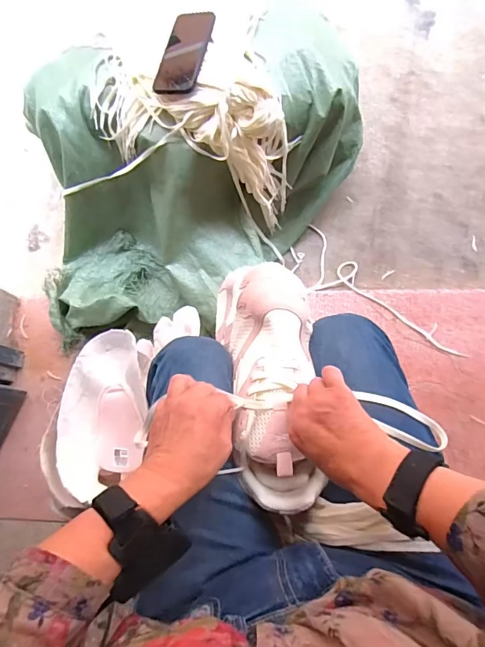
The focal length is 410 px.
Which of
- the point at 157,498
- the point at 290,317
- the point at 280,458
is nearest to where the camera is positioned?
the point at 157,498

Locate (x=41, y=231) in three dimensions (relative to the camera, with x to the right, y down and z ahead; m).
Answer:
(-0.539, -0.248, 1.105)

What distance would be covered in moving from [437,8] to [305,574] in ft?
4.970

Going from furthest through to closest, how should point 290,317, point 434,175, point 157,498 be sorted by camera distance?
point 434,175, point 290,317, point 157,498

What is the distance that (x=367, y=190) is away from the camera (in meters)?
1.032

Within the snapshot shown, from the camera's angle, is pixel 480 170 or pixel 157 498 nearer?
pixel 157 498

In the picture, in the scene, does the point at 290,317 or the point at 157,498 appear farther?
the point at 290,317

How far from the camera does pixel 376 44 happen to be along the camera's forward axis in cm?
118.8

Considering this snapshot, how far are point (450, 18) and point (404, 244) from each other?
0.753 m

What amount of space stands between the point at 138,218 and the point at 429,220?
682 mm

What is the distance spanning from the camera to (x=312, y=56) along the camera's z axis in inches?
30.57

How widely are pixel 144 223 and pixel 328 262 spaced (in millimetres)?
443

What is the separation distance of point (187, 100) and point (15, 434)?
788 millimetres

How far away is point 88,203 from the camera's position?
914 mm

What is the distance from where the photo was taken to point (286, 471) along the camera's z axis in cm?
42.0

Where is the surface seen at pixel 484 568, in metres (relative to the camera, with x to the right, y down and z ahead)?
(0.149, 0.151, 0.254)

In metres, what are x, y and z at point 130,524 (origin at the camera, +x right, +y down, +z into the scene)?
(-0.082, 0.148, 0.303)

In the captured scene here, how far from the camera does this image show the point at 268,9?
0.815 metres

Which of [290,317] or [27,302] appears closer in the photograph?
[290,317]

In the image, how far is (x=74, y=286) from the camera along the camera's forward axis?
0.916m

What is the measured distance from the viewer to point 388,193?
1.026 meters

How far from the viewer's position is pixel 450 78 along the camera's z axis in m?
1.102

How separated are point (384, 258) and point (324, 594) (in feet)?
2.609
